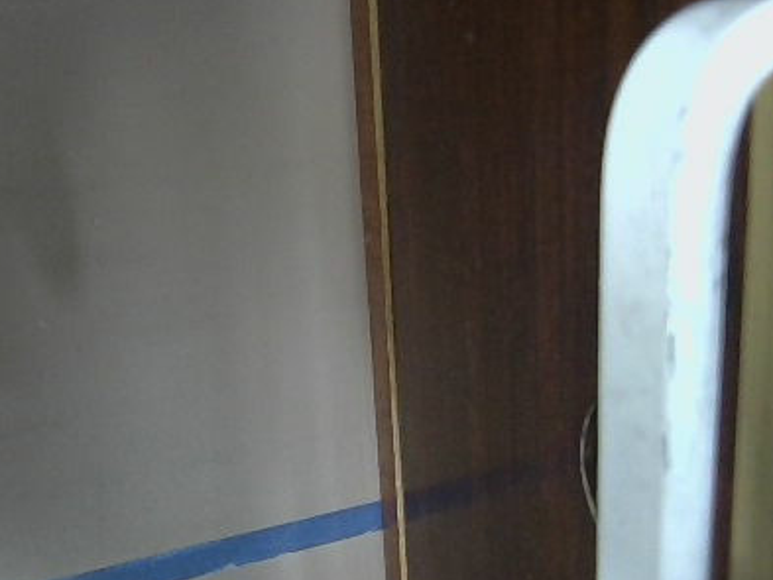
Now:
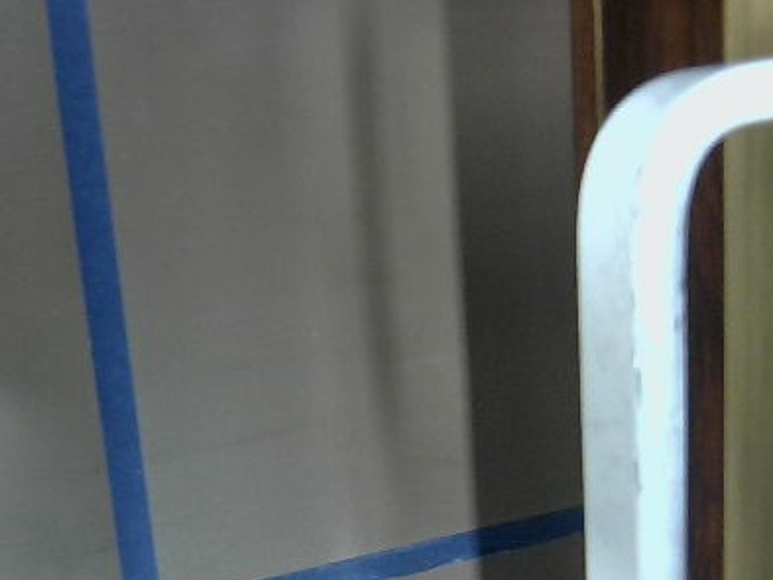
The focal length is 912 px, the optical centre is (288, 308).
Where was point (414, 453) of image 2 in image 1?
[172, 452]
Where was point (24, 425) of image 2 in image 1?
out of view
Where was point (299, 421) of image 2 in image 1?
[29, 421]
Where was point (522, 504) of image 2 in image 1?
[304, 504]
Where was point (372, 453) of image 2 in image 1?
[121, 454]
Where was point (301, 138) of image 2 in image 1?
[11, 98]
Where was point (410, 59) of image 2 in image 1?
[145, 5]
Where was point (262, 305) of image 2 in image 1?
out of view
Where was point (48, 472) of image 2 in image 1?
out of view
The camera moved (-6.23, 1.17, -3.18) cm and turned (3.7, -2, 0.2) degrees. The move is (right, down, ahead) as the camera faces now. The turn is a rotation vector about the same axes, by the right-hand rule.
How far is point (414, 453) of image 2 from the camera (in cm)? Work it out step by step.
Match in image 1: (172, 452)
Lens distortion: small
With the camera's turn undone = (172, 452) rotated by (-3.7, 2, -0.2) degrees = (204, 513)
Disparity in x = 204 - 414 = -210 px
Pixels from centre = 204 - 288 = -84 px
Depth = (focal length * move right - pixels from centre * move ahead) / disparity = (912 * (-6.23) - (-84) * (-3.18)) / (-210) = (-5681.76 - 267.12) / (-210) = -5948.88 / (-210) = 28.3 cm
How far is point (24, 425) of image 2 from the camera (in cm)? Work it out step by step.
Match in image 1: out of view, so can't triangulate
Estimated depth ≈ 24.3 cm
